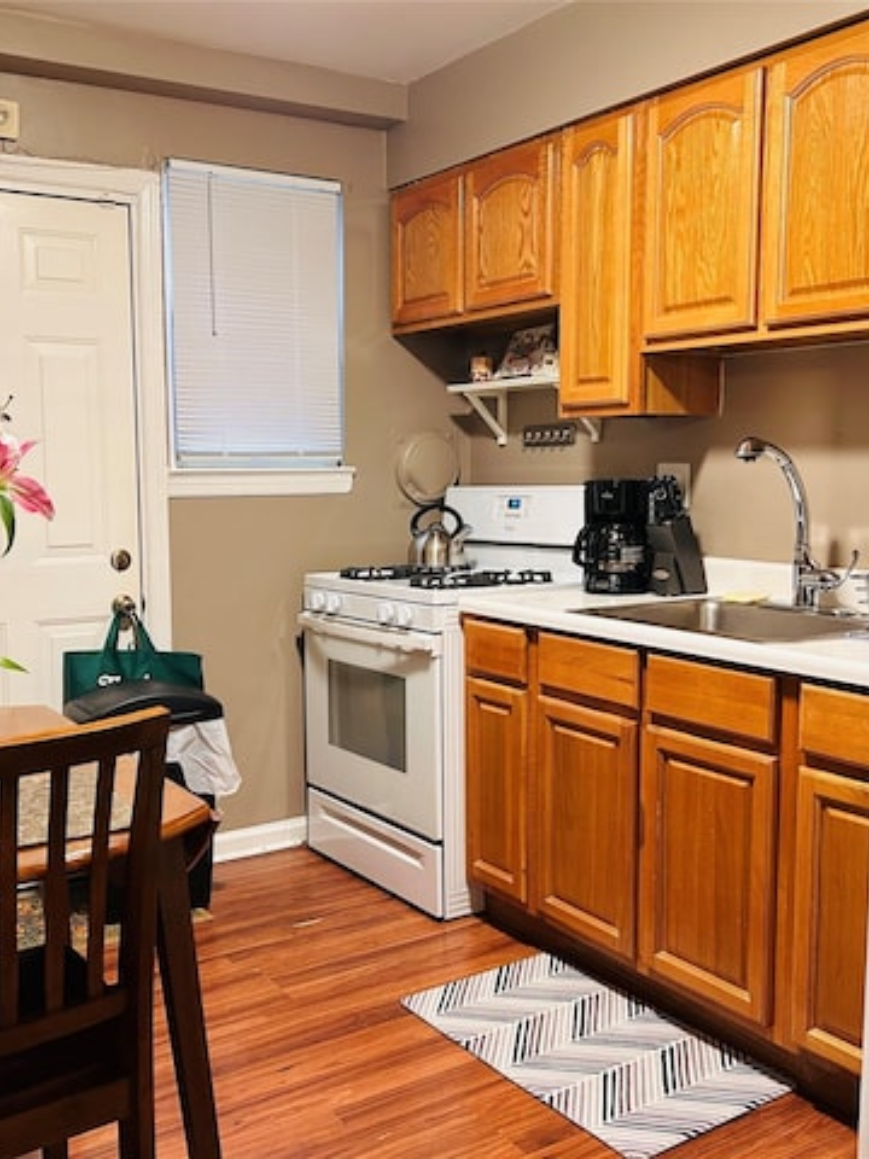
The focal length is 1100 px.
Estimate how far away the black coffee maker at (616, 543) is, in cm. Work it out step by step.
Opposite edges: (611, 478), (611, 594)
Actual span: about 33.0 cm
Span in pixels = 594 - 478 = 116 px
Depth = focal length * actual span / span in pixels = 1100 * 33.0 / 116 = 312.9 cm
